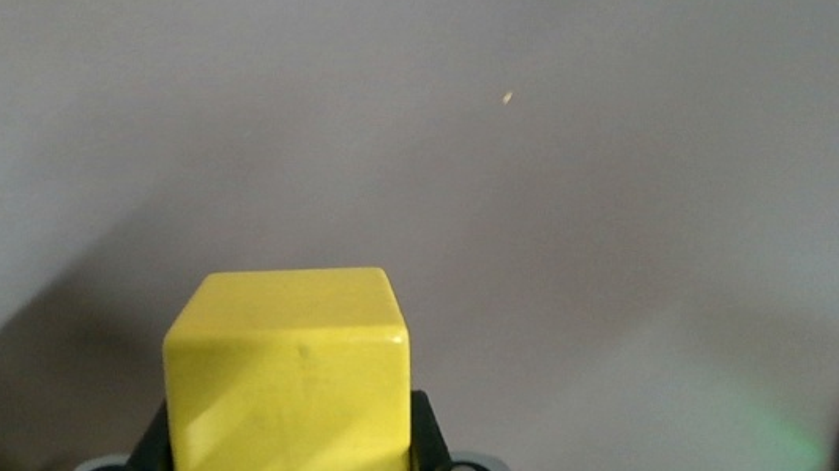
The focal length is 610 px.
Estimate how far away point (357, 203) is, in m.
0.404
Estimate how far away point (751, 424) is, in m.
0.528
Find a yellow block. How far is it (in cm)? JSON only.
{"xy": [290, 383], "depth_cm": 13.2}
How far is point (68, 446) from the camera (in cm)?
41.6
